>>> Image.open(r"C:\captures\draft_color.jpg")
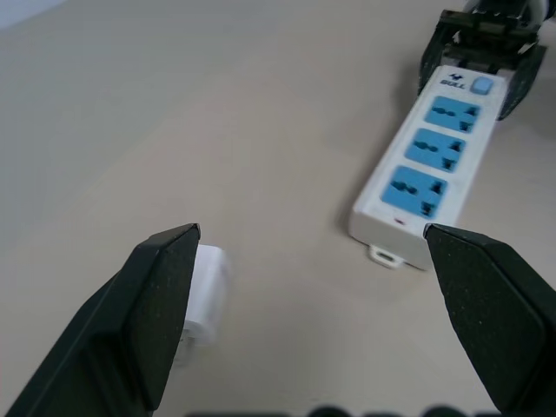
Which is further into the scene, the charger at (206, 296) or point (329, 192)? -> point (329, 192)
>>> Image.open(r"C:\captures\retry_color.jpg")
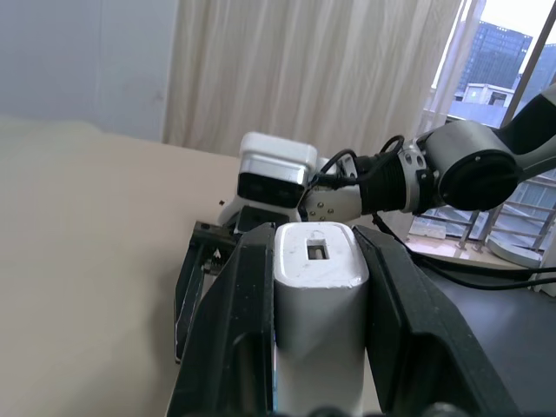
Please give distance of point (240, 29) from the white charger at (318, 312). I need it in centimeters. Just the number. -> 119
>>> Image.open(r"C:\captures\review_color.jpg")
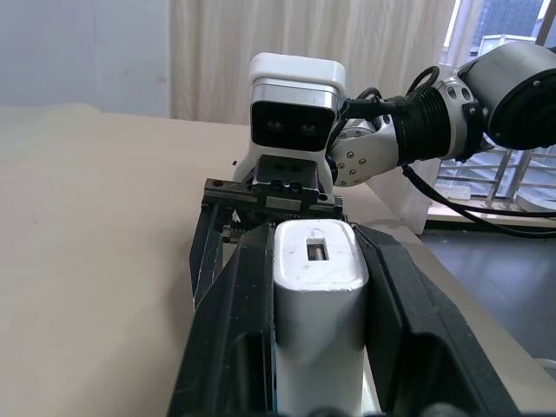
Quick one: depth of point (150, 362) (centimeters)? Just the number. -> 15
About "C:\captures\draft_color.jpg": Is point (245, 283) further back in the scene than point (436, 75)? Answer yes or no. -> No.
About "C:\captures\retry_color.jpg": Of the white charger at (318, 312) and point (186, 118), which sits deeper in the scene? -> point (186, 118)
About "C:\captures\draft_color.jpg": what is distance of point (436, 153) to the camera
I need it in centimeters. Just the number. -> 23
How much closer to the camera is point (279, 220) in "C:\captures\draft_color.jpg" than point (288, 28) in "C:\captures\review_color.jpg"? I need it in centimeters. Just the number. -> 83
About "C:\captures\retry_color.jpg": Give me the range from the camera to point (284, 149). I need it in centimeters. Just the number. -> 20
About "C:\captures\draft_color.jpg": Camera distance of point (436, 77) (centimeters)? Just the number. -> 28
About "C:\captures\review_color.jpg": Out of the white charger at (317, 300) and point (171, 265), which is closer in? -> white charger at (317, 300)
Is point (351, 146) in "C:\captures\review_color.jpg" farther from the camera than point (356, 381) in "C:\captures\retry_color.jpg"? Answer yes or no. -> Yes.
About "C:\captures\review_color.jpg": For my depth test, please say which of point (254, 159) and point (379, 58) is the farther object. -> point (379, 58)
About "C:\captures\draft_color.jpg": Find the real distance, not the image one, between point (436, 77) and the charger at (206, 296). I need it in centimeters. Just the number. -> 24
